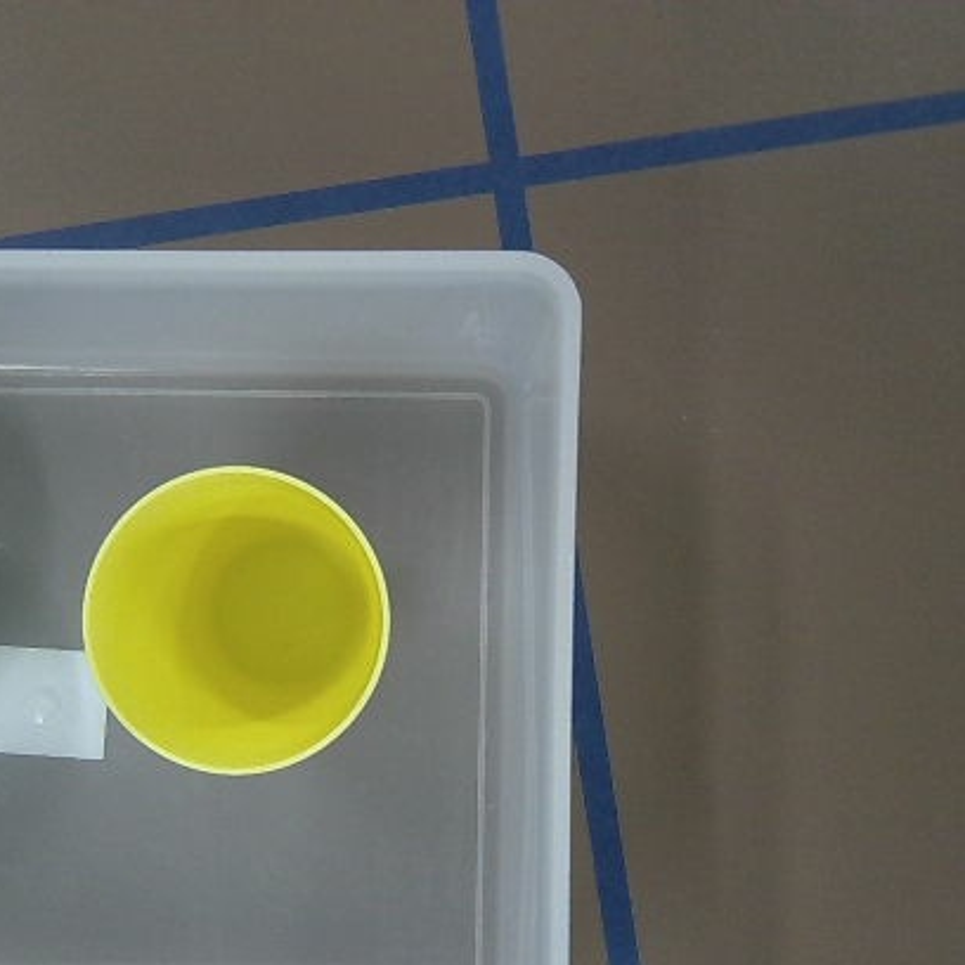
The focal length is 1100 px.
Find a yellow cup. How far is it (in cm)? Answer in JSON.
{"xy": [237, 613], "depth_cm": 35.0}
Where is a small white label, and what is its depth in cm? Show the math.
Position in the image: (36, 703)
Endpoints: (35, 755), (42, 649)
Apparent size = √((42 − 35)² + (755 − 649)²) = 106 px
Real size ≈ 3.5 cm
Depth = focal length × real size ÷ apparent size = 1100 × 3.5 ÷ 106 = 36.3 cm
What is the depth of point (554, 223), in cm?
35.6
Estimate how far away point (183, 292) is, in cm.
27.7
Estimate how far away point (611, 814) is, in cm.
35.2
